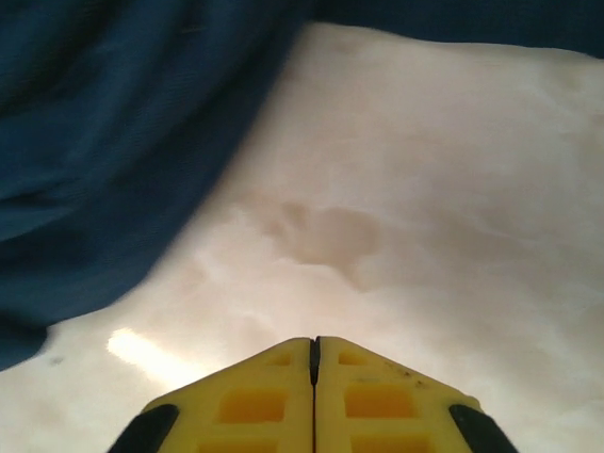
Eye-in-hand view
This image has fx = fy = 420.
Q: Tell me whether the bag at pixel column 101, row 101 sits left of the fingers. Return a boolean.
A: true
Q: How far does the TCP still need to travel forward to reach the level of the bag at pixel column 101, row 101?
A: approximately 5.0 centimetres
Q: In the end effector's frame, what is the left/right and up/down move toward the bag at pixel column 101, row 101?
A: 6.0 centimetres to the left, then 4.7 centimetres up
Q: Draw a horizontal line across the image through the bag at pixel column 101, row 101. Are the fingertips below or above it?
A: below
